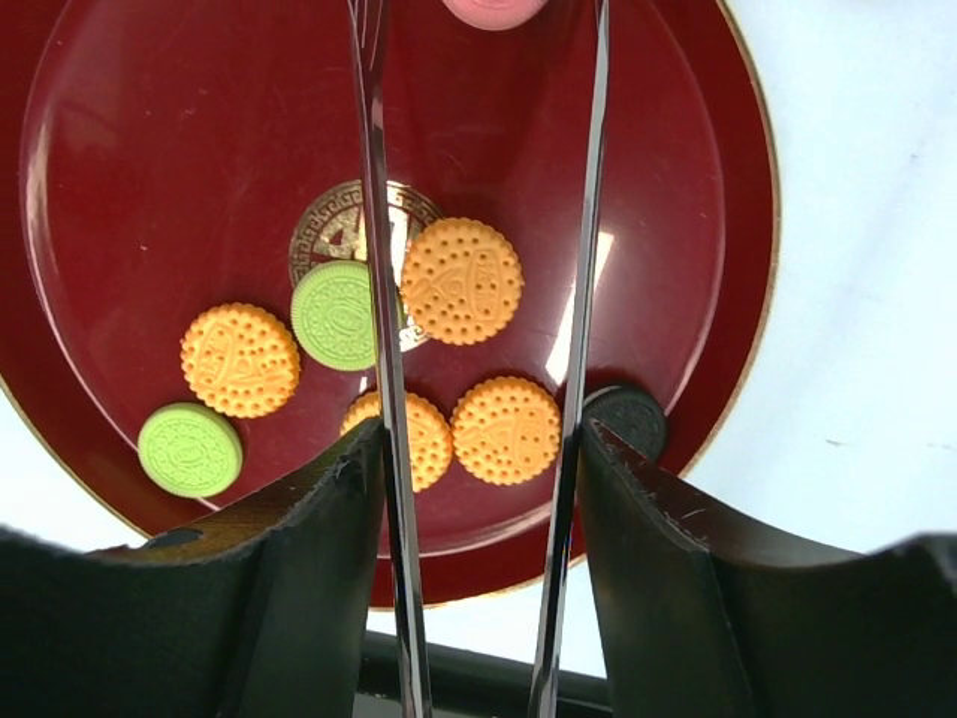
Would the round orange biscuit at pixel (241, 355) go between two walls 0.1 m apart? Yes
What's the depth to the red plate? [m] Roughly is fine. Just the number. 0.22
